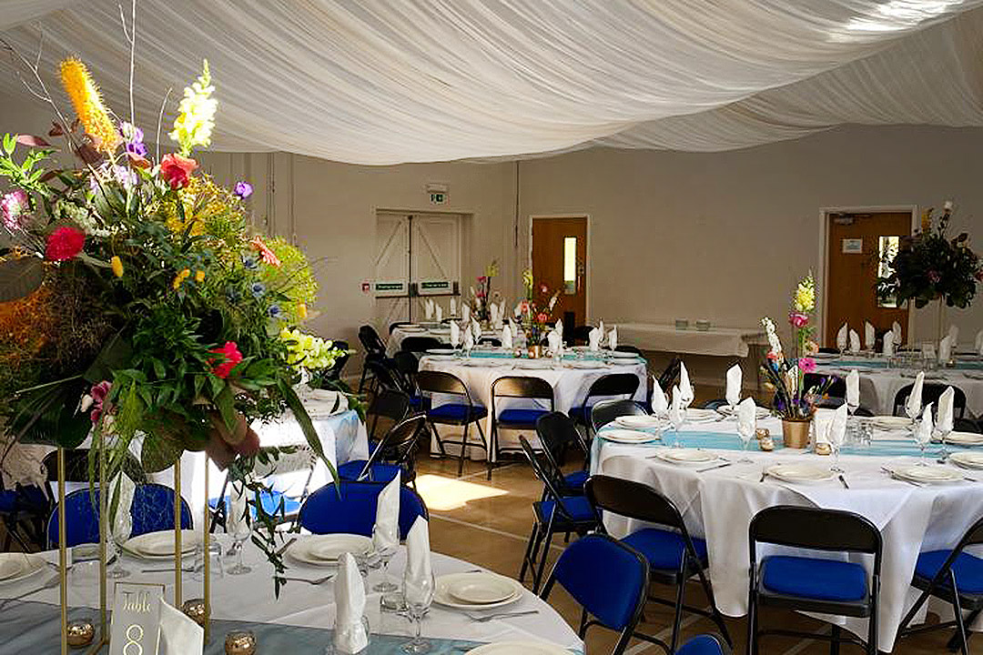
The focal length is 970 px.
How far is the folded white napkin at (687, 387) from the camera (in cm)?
559.8
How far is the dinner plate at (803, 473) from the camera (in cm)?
434.0
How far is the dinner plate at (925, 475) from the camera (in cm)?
430.1
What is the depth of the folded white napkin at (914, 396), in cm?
542.2
